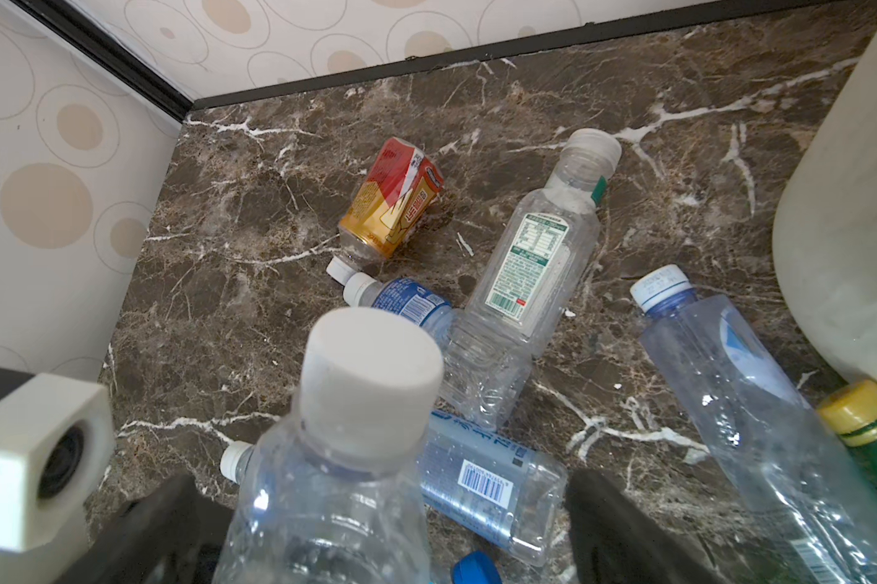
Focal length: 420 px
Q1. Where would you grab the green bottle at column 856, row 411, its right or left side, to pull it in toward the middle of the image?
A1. Left

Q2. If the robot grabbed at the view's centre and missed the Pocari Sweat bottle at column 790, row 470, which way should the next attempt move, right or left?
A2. Right

